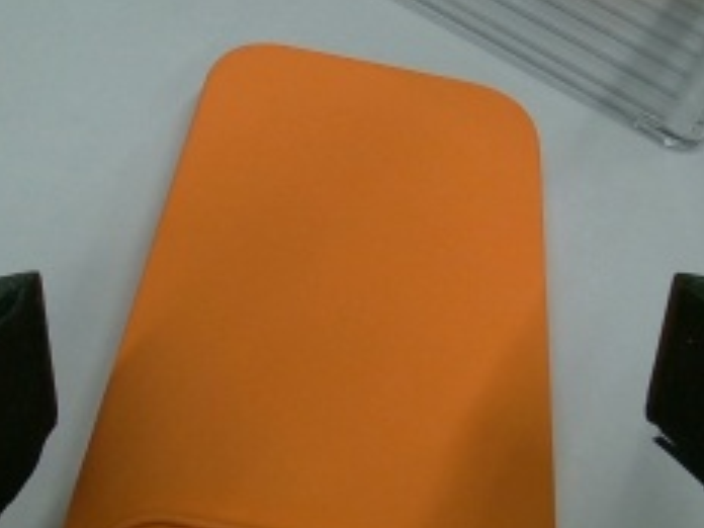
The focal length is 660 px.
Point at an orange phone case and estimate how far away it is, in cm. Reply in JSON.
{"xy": [350, 314], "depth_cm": 11.8}
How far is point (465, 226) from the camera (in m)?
0.131
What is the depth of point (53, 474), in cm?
11.0
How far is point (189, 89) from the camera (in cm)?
15.6
